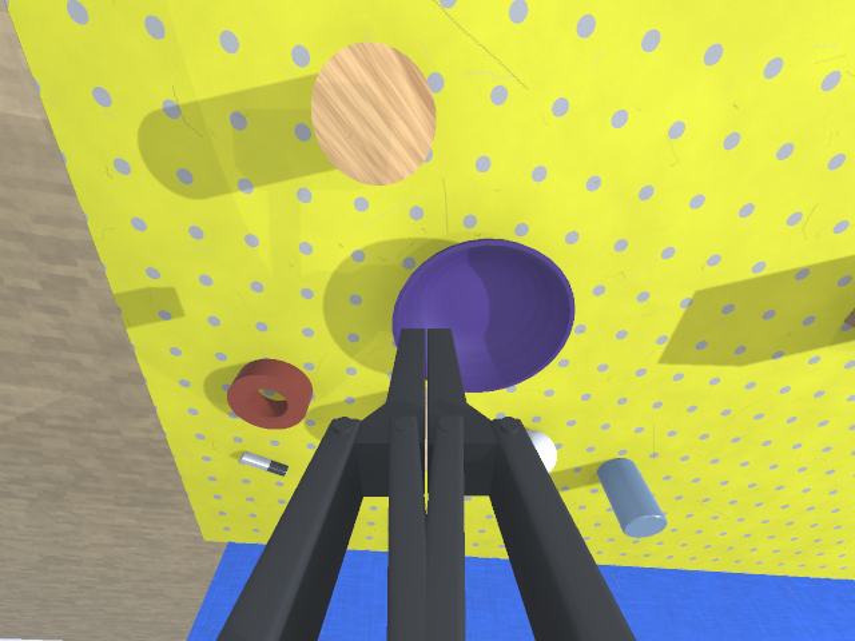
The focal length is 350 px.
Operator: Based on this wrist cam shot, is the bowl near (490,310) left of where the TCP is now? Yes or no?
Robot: no
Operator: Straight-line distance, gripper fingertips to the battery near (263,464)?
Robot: 28.9 centimeters
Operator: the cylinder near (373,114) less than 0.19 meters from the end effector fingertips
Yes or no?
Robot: yes
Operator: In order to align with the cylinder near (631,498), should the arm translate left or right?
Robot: right
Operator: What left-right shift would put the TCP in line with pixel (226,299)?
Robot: 14.2 centimeters left
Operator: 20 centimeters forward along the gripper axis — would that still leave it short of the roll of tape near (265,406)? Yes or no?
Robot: no
